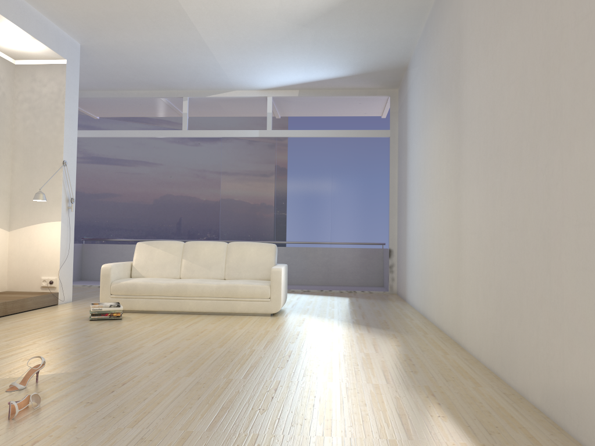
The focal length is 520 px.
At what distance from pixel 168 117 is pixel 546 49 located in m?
13.3

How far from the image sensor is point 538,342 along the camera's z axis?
8.84ft

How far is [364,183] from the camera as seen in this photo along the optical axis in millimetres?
9070

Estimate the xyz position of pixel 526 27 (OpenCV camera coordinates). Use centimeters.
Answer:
(130, -111, 292)

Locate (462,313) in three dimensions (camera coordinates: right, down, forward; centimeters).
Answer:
(138, 76, 432)

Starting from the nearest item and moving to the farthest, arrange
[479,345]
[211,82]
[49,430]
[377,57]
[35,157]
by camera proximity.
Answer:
[49,430], [479,345], [35,157], [377,57], [211,82]

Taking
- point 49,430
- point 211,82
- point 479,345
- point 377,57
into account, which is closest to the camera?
point 49,430

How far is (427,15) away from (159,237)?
9991 millimetres

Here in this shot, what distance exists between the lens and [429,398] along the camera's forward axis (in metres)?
2.86

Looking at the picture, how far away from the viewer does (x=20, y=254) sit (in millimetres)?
6766

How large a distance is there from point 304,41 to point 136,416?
5698 millimetres

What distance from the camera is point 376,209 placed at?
356 inches

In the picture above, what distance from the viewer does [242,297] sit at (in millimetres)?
5955

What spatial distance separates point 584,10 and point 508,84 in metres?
0.98

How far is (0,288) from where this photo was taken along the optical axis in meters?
6.63

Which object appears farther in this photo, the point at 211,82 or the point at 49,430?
the point at 211,82

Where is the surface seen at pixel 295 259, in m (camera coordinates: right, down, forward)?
(-0.04, 0.64, 9.10)

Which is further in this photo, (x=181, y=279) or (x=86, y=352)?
(x=181, y=279)

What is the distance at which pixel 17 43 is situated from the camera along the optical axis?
630cm

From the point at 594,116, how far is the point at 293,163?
7184 millimetres

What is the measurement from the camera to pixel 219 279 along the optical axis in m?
6.51

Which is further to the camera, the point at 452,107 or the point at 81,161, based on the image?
the point at 81,161

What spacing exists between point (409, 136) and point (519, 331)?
16.4 ft
